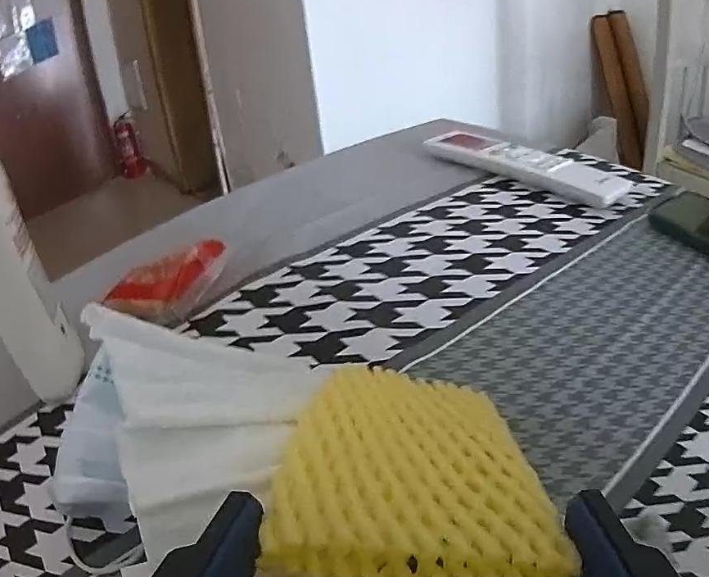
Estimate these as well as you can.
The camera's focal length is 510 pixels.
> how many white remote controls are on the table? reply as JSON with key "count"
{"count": 1}
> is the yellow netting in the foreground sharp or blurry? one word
Sharp
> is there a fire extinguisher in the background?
Yes, by the doorway
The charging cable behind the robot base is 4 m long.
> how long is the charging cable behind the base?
4 m long
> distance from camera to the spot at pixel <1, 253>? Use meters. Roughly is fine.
It's 0.21 meters away.
